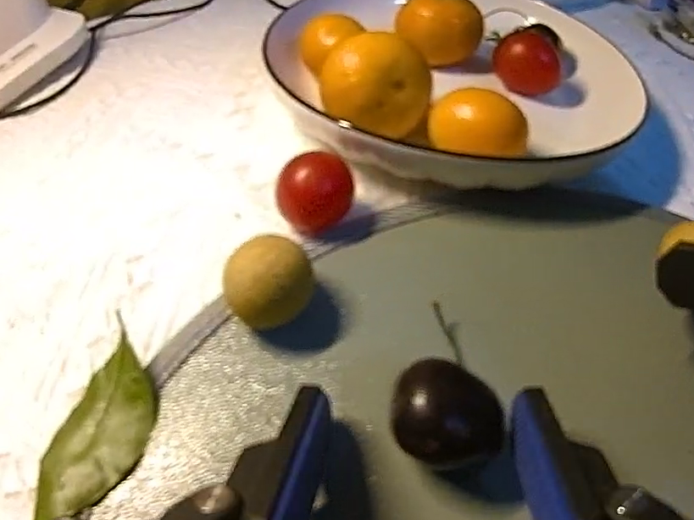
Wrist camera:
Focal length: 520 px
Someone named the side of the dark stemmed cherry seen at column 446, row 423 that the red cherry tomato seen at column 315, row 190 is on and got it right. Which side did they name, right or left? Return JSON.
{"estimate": "left"}
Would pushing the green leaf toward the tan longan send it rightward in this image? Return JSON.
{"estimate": "yes"}
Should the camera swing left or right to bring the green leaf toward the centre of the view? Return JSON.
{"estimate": "left"}
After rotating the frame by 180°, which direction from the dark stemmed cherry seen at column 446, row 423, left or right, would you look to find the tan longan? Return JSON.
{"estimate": "right"}
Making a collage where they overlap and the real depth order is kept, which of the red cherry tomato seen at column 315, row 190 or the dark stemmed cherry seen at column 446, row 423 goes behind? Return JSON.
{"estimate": "the red cherry tomato"}
